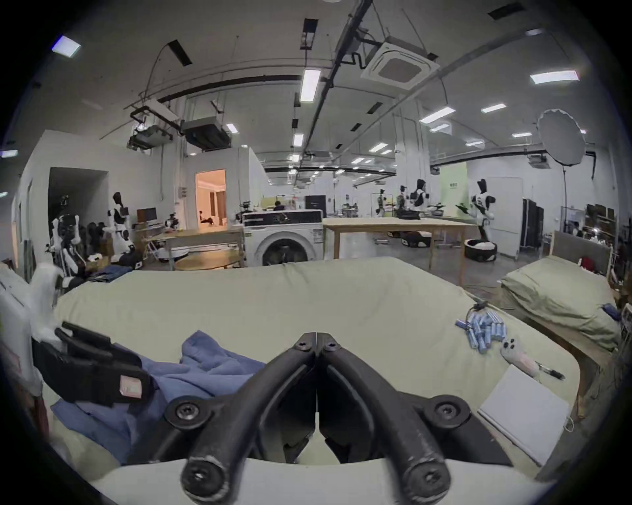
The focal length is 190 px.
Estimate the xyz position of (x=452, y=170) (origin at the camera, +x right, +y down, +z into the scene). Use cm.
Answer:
(350.4, -211.9, 366.7)

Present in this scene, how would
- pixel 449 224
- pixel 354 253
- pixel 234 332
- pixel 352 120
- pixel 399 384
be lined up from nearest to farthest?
pixel 399 384, pixel 234 332, pixel 449 224, pixel 354 253, pixel 352 120

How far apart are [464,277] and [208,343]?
2.847 metres

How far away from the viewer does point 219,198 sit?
19.940 ft

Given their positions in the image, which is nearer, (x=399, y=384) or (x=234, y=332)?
(x=399, y=384)

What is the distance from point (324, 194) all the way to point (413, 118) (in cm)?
481.2

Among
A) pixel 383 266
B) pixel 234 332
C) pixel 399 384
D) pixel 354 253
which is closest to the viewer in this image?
pixel 399 384

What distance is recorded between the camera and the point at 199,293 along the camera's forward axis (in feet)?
2.003

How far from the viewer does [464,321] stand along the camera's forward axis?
0.385 meters

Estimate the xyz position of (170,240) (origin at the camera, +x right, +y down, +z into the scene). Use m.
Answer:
(-1.267, -0.109, 1.310)

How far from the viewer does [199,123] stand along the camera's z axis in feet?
11.748

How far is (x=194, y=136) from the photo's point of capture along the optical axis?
3863mm

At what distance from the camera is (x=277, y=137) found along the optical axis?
7628 millimetres

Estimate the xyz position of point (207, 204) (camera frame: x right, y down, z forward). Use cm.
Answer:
(-395.0, -178.0, 598.0)

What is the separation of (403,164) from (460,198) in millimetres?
2810

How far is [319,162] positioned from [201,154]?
5135 mm

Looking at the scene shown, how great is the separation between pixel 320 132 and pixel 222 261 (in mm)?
8973

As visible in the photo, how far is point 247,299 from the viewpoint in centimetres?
57.8

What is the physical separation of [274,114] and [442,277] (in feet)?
27.955

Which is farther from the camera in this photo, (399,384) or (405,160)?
(405,160)

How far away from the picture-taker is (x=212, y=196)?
600.1cm

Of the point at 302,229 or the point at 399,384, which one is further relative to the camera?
the point at 302,229

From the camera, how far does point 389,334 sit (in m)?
0.390
